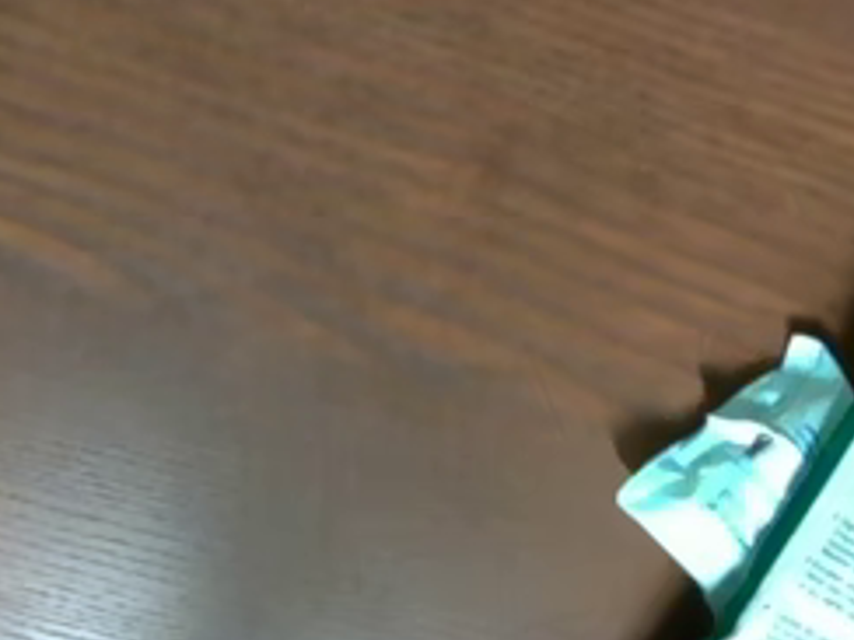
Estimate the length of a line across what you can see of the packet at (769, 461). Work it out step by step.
Actual size ~ 7.6 cm
Endpoints: (668, 553), (848, 392)
Size in pixels = sqrt((848 - 668)**2 + (553 - 392)**2) = 241 px
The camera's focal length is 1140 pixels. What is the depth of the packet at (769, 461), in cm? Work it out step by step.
Depth = focal length * actual size / size in pixels = 1140 * 7.6 / 241 = 36.0 cm
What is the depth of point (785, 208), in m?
0.370
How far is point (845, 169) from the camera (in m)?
0.368
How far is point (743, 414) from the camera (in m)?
0.362
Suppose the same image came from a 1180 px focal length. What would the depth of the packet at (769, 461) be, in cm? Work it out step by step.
Depth = focal length * actual size / size in pixels = 1180 * 7.6 / 241 = 37.2 cm
